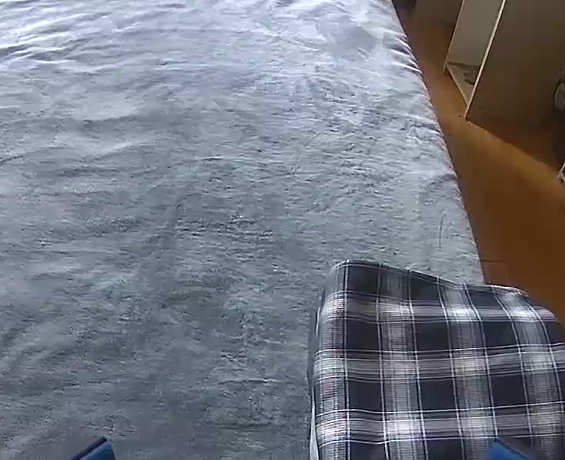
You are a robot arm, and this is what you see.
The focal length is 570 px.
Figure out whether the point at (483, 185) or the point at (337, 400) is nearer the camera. The point at (337, 400)
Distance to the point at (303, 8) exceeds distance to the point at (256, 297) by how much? 51cm
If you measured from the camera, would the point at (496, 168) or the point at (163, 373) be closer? The point at (163, 373)
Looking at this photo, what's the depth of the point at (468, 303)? 54cm
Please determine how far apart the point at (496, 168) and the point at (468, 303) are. 136cm
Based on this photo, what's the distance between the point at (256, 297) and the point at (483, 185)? 123cm
